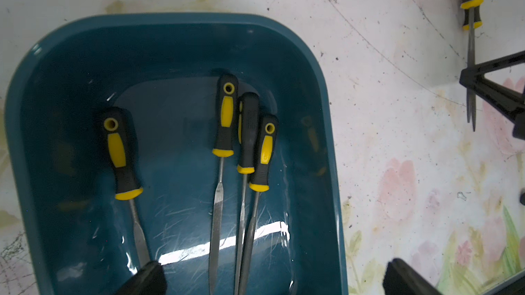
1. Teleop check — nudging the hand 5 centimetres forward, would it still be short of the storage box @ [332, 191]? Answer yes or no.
Yes
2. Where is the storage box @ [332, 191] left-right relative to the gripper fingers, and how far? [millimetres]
Right: 39 millimetres
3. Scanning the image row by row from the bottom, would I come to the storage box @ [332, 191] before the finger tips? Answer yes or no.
No
